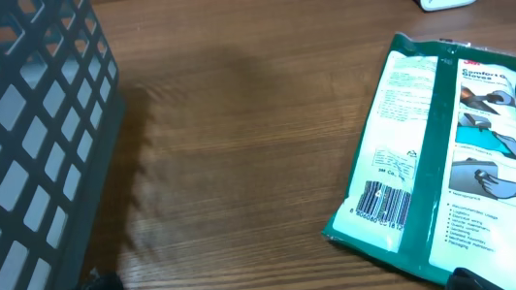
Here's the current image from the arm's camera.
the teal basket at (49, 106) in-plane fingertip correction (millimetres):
157 left, 23 up
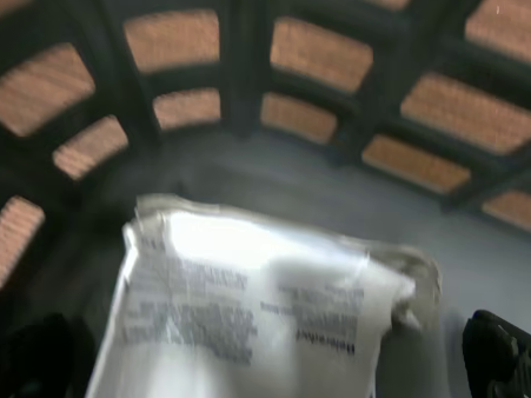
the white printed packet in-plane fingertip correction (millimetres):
9 right, 6 up
